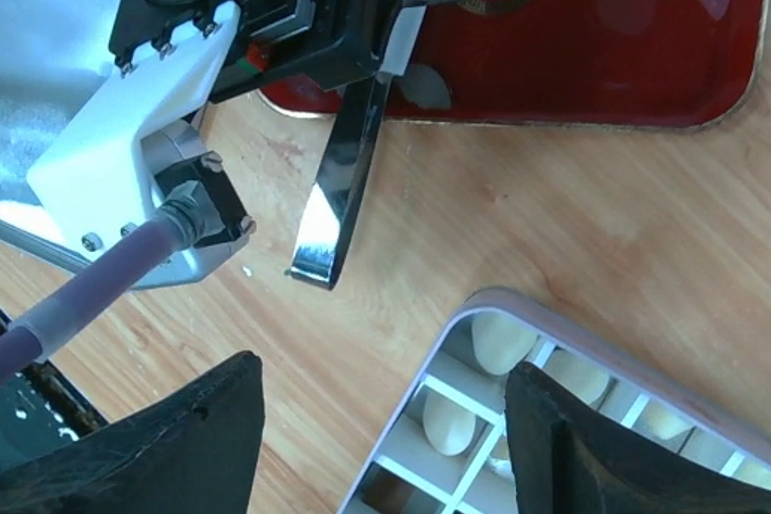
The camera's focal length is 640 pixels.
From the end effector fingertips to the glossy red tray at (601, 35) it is 23 centimeters.
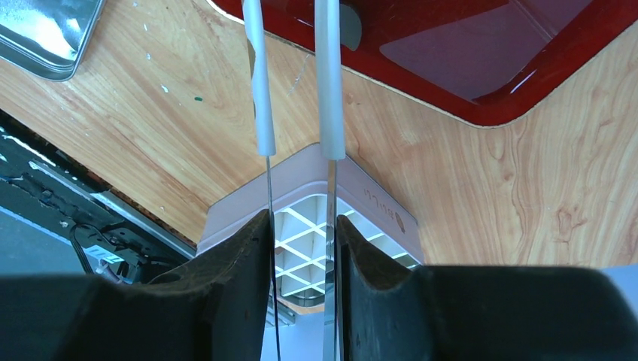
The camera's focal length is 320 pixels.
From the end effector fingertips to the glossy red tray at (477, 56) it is 17 centimeters.
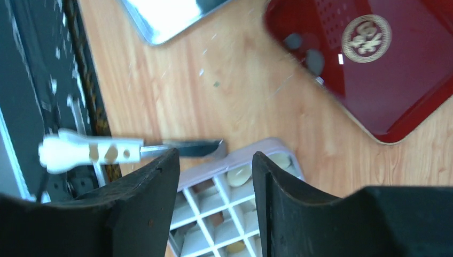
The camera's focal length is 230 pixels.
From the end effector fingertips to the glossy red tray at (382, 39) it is 27 centimeters.
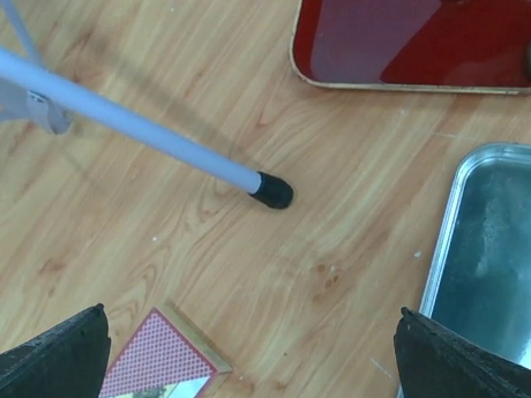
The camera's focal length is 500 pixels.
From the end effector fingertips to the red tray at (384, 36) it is 24 centimeters.
